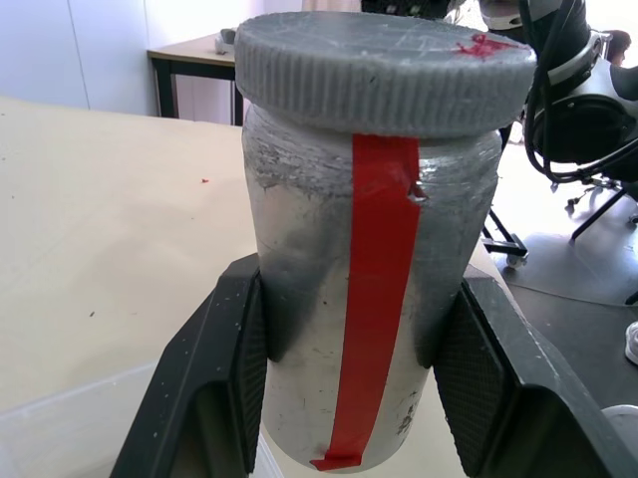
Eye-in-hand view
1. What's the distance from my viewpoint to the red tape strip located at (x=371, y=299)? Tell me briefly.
About 0.065 m from the camera.
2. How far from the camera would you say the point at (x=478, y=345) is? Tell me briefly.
The camera is 0.066 m from the point at (x=478, y=345).
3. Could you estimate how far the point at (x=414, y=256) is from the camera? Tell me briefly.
Around 0.062 m.
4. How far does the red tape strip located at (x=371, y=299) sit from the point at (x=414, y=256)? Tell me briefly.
0.010 m or so.
